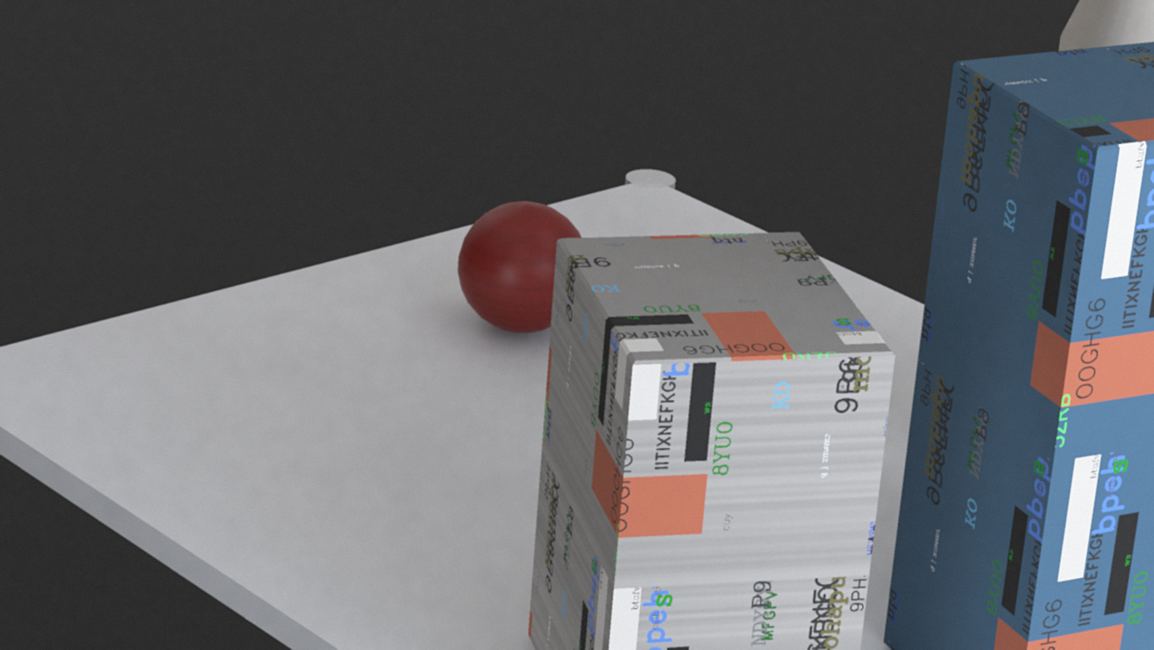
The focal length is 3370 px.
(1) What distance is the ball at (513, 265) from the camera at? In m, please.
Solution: 1.08 meters.
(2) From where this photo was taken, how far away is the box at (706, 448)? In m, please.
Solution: 0.81 meters.
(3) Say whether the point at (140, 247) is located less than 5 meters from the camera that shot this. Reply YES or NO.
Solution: YES.
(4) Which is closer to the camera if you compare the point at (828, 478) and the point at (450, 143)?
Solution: The point at (828, 478).
